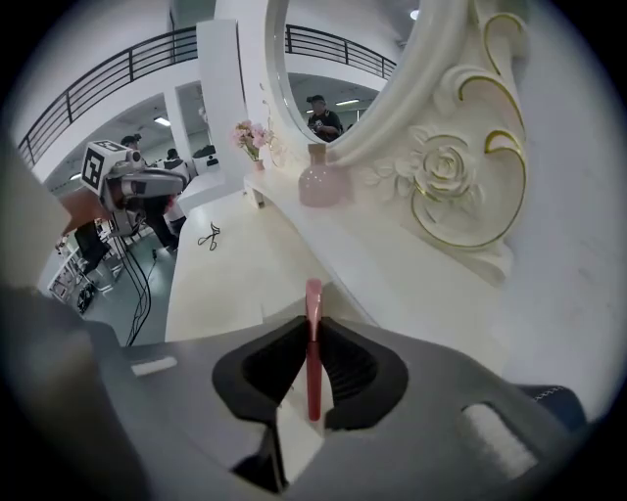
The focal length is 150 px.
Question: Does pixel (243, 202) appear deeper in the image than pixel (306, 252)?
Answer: yep

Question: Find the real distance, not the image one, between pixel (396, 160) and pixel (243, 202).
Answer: Close to 21.7 inches.

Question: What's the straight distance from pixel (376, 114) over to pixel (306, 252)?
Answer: Around 10.1 inches, point to point.

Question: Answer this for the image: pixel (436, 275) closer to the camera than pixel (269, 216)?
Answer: yep

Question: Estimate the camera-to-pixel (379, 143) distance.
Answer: The depth is 6.3 inches.

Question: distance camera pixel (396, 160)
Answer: Depth: 6.3 inches.

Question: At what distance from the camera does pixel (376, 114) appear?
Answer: Looks like 5.5 inches.

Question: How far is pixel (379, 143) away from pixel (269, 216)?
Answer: My estimate is 13.8 inches.

